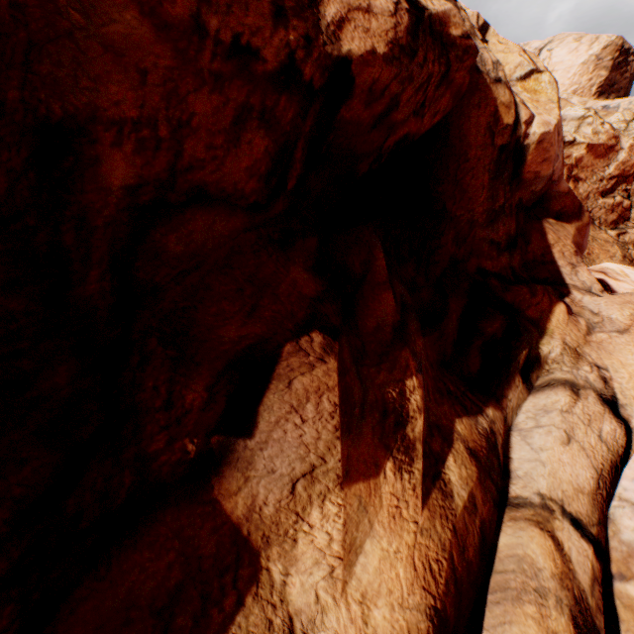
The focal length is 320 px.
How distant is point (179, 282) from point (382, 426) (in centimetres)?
264

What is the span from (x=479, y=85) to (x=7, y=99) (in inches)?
331

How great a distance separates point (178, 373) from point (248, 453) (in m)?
0.96

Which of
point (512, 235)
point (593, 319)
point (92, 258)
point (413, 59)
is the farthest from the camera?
point (512, 235)

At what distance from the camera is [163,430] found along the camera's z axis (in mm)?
2691

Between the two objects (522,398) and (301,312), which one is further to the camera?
(522,398)

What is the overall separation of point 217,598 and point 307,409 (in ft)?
5.39

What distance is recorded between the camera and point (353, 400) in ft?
11.0

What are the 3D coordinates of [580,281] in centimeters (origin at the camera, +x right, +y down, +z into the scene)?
(648, -87, 781)

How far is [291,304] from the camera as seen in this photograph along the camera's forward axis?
3236mm

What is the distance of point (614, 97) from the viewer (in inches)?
2950

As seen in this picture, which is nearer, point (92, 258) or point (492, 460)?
point (92, 258)

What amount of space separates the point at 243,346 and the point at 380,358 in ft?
5.84

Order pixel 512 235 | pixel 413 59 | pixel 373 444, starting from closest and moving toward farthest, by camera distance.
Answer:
pixel 373 444 → pixel 413 59 → pixel 512 235

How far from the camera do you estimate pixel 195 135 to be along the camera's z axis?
9.09 ft

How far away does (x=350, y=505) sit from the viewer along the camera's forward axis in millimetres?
3102

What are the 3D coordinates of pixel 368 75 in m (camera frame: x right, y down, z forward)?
(0.54, -2.54, 3.33)

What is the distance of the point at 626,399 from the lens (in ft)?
18.2

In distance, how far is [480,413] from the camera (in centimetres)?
492

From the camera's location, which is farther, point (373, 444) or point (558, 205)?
point (558, 205)

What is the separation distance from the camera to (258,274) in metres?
3.29

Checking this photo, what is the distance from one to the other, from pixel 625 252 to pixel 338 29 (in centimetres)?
2601

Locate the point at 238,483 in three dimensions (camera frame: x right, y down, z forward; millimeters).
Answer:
(-703, 1490, 2830)
